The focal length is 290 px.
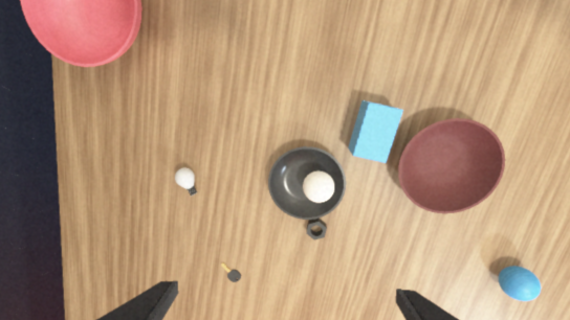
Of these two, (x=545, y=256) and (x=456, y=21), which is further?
(x=545, y=256)

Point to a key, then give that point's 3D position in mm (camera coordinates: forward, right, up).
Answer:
(232,273), at (449, -83, -176)

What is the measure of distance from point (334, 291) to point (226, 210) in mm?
205

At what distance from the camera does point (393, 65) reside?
36.0 centimetres

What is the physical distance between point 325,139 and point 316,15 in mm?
150

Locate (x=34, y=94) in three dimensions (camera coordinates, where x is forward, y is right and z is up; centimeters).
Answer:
(51.5, -46.1, 12.0)

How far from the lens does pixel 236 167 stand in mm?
407

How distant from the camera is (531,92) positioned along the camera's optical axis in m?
0.359

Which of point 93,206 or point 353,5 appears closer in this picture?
point 353,5

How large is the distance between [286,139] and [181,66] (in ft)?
0.546

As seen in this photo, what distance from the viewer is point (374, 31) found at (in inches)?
13.87

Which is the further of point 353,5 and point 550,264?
point 550,264

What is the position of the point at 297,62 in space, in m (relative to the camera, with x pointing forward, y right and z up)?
(0.366, 0.014, 0.121)

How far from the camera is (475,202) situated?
36.6 centimetres

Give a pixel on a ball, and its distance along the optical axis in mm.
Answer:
(319, 186), 358 mm

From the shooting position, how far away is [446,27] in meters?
0.347

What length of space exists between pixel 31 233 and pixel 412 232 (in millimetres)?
703

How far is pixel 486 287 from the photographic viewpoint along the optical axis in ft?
1.406

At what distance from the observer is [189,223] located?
1.426 ft

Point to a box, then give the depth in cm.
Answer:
[374,131], 34.1 cm

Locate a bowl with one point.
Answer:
[293,176]

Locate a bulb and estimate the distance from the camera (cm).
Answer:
[185,180], 39.0 cm

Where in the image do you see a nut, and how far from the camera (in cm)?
(315,233), 41.8 cm
